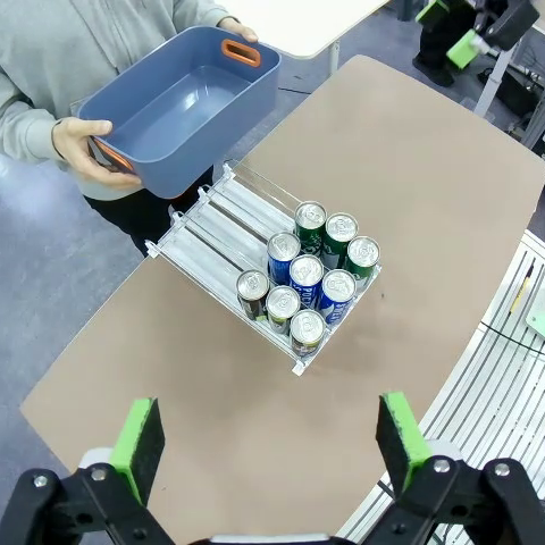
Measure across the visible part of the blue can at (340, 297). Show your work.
Real size ≈ 4.6 cm
Edge pixels: (321, 296), (352, 299)
Size in pixels = √((352 - 321)² + (299 - 296)²) = 31 px
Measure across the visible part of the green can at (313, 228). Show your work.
Real size ≈ 4.5 cm
Edge pixels: (295, 228), (324, 228)
Size in pixels = 324 - 295 = 29 px
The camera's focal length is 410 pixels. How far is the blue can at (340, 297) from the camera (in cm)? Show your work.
Depth = focal length × real size / size in pixels = 410 × 4.6 / 31 = 60.8 cm
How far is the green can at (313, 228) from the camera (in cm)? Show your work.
Depth = focal length × real size / size in pixels = 410 × 4.5 / 29 = 63.6 cm
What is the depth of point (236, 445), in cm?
65.0
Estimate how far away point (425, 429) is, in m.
0.766
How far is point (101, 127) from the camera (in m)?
0.482
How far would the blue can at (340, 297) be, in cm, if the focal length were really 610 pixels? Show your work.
Depth = focal length × real size / size in pixels = 610 × 4.6 / 31 = 90.5 cm
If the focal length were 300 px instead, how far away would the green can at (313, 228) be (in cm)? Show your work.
Depth = focal length × real size / size in pixels = 300 × 4.5 / 29 = 46.6 cm
